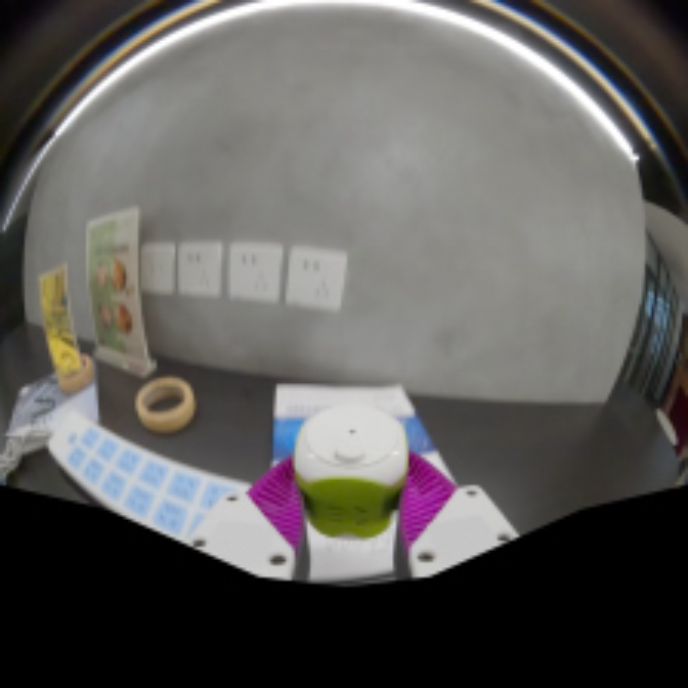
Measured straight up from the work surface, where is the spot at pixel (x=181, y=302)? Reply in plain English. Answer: Measured up from the work surface, the spot at pixel (x=181, y=302) is at 12.4cm.
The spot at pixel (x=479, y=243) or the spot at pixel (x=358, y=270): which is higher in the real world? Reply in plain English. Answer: Of the spot at pixel (x=479, y=243) and the spot at pixel (x=358, y=270), the spot at pixel (x=479, y=243) is higher.
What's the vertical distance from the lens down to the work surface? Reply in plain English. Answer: The camera is 27.7cm above the work surface.
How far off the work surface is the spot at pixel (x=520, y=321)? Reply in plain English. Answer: Relative to the work surface, the height of the spot at pixel (x=520, y=321) is 17.4cm.
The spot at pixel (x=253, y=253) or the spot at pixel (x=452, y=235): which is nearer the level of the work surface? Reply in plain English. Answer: The one that's lower is the spot at pixel (x=253, y=253).
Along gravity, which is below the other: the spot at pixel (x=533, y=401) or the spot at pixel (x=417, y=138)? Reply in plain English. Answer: The one that's lower is the spot at pixel (x=533, y=401).
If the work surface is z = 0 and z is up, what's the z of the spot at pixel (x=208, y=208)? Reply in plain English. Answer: Relative to the work surface, the height of the spot at pixel (x=208, y=208) is 29.1cm.
